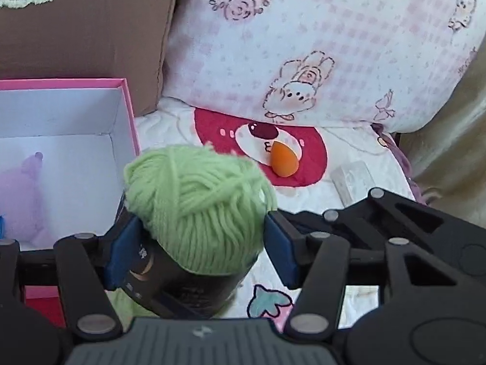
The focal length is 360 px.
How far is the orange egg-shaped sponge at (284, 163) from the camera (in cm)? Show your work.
True span: about 4.8 cm
Edges: (284, 144), (284, 177)
Apparent span = 177 - 144 = 33 px
Depth = focal length * true span / apparent span = 360 * 4.8 / 33 = 52.4 cm
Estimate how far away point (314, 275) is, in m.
0.080
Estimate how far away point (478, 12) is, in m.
0.501
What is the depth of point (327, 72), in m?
0.523
